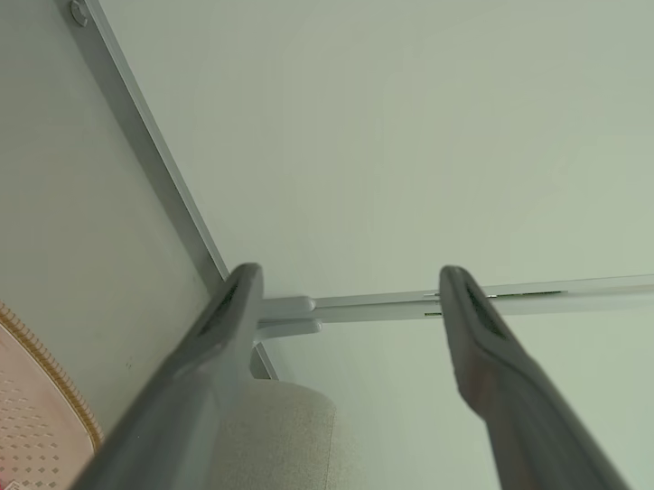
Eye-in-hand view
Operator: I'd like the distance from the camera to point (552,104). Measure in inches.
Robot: ~23.1 in
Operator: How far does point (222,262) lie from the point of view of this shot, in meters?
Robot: ~0.850 m
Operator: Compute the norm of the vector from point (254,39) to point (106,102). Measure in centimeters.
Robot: ~26.6 cm
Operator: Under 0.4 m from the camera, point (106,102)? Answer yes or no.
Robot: no
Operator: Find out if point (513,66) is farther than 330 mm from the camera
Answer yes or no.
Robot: yes
